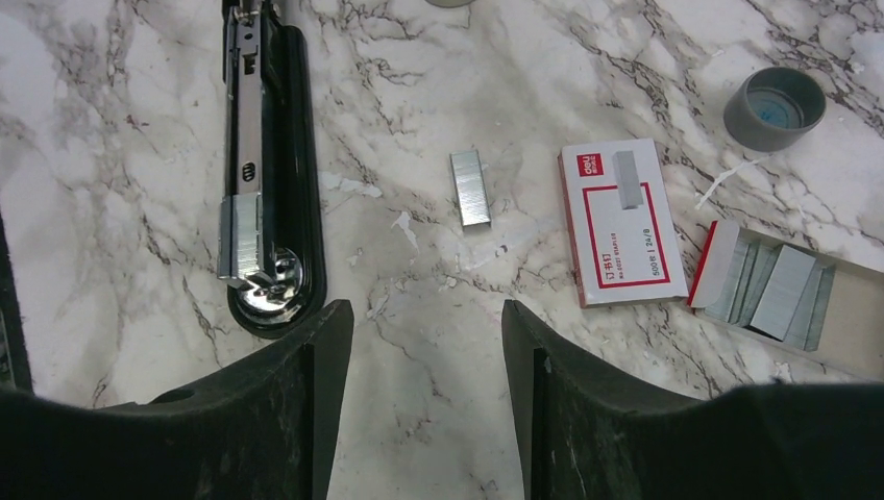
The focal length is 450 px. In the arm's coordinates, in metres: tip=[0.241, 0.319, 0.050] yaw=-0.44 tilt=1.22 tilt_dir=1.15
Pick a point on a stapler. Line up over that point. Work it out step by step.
Stapler: pixel (271, 259)
Spot straight below the gripper: (439, 329)
Gap right in the image: about -0.062 m
Gap up in the image: about 0.023 m
Image right, in the arm's axes = (cos(yaw), sin(yaw)) = (cos(-0.44), sin(-0.44)) = (0.905, -0.426)
Image up, in the arm's axes = (-sin(yaw), cos(yaw)) = (0.426, 0.905)
Move = gap right * image right + gap up * image up = -0.062 * (0.905, -0.426) + 0.023 * (0.426, 0.905) = (-0.046, 0.047) m
Goal = tip + move = (0.241, 0.319) + (-0.046, 0.047) = (0.195, 0.366) m
Length of the move = sqrt((-0.046)^2 + 0.047^2) = 0.066 m
Lined up before moving (within 0.02 m)? 0.066 >= 0.02, so no
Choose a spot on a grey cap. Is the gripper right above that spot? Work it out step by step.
Grey cap: pixel (775, 109)
Spot straight below the gripper: (439, 329)
Gap right in the image: about 0.147 m
Gap up in the image: about 0.088 m
Image right, in the arm's axes = (cos(yaw), sin(yaw)) = (cos(-0.44), sin(-0.44)) = (0.905, -0.426)
Image up, in the arm's axes = (-sin(yaw), cos(yaw)) = (0.426, 0.905)
Move = gap right * image right + gap up * image up = 0.147 * (0.905, -0.426) + 0.088 * (0.426, 0.905) = (0.171, 0.017) m
Goal = tip + move = (0.241, 0.319) + (0.171, 0.017) = (0.412, 0.336) m
Length of the move = sqrt(0.171^2 + 0.017^2) = 0.172 m
Lined up (within 0.02 m)? 0.172 >= 0.02, so no
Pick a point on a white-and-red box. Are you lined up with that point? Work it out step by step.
White-and-red box: pixel (624, 245)
Spot straight below the gripper: (439, 329)
Gap right in the image: about 0.075 m
Gap up in the image: about 0.029 m
Image right, in the arm's axes = (cos(yaw), sin(yaw)) = (cos(-0.44), sin(-0.44)) = (0.905, -0.426)
Image up, in the arm's axes = (-sin(yaw), cos(yaw)) = (0.426, 0.905)
Move = gap right * image right + gap up * image up = 0.075 * (0.905, -0.426) + 0.029 * (0.426, 0.905) = (0.080, -0.006) m
Goal = tip + move = (0.241, 0.319) + (0.080, -0.006) = (0.321, 0.313) m
Length of the move = sqrt(0.080^2 + (-0.006)^2) = 0.080 m
Lined up (within 0.02 m)? 0.080 >= 0.02, so no
